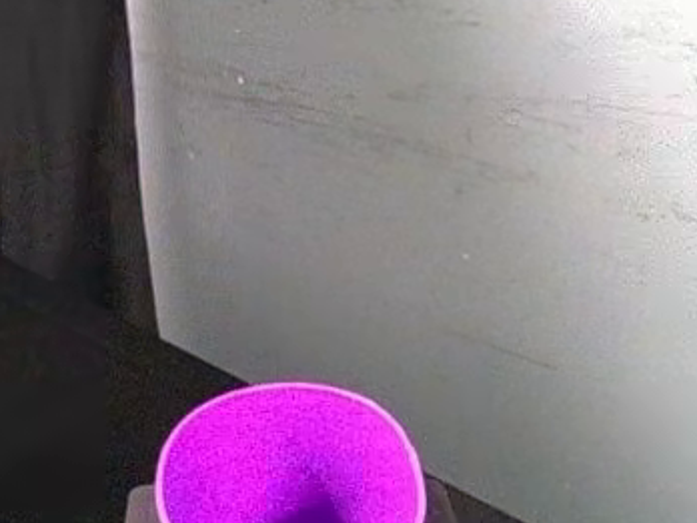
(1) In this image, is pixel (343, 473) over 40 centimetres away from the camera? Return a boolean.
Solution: False
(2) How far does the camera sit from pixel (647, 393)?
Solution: 76.7 centimetres
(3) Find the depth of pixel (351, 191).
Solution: 89.1 centimetres
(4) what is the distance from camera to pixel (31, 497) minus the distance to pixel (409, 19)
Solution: -28.8 centimetres
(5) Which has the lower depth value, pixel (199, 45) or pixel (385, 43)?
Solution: Pixel (385, 43)
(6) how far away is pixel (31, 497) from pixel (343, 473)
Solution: 40.9 centimetres
